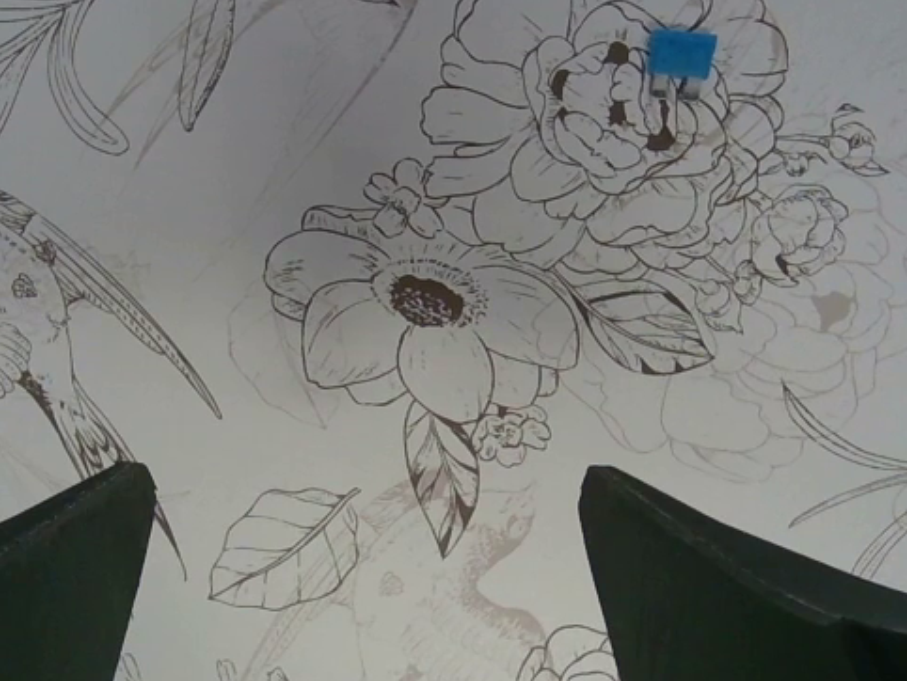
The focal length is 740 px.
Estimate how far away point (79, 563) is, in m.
0.11
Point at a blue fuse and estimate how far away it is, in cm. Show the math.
Position in the image: (680, 57)
Edge pixels: (683, 31), (683, 95)
Span in the image = 95 - 31 = 64 px
Actual span: about 1.8 cm
Depth = focal length * actual span / span in the image = 740 * 1.8 / 64 = 20.8 cm
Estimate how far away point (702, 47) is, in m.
0.22
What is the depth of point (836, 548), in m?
0.24
